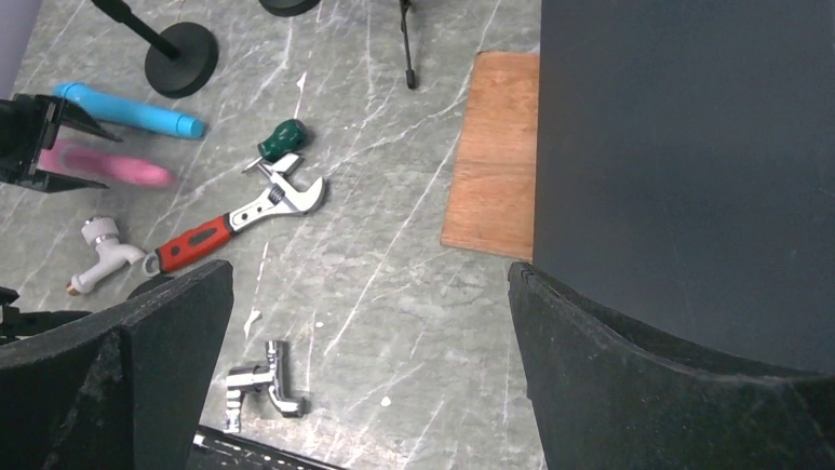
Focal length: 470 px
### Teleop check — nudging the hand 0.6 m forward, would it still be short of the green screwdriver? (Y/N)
N

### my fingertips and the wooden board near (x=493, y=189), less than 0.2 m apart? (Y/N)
N

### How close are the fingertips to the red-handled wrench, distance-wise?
approx. 0.408 m

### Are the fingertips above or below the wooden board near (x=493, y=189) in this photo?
below

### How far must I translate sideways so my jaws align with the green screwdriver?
left by 0.110 m

